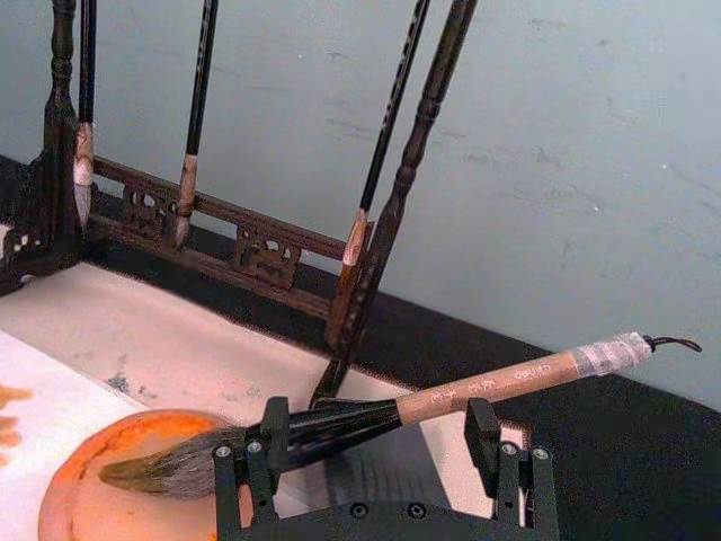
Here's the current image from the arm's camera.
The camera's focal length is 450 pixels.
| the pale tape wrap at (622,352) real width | 1.3 centimetres |
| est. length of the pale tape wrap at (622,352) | 3.1 centimetres |
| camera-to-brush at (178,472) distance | 20.5 centimetres |
